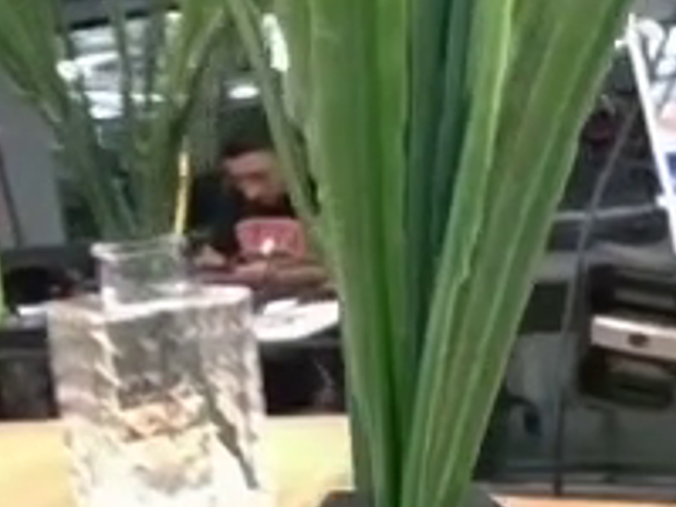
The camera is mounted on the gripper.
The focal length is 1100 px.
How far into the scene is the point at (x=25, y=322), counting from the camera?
235.6 centimetres
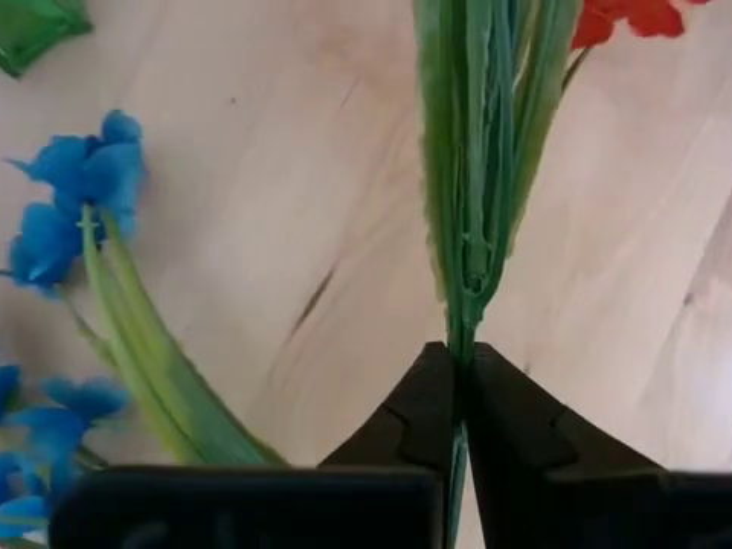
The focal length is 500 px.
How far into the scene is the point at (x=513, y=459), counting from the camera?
6.2 centimetres
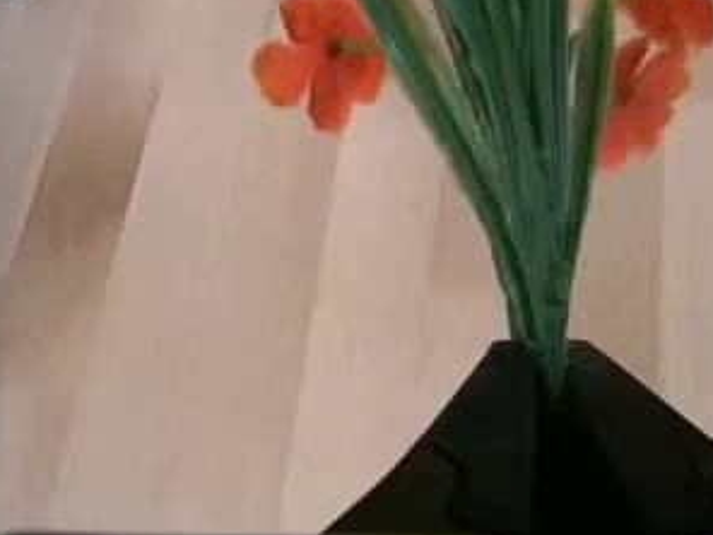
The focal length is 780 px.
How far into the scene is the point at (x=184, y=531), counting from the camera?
30.8 centimetres
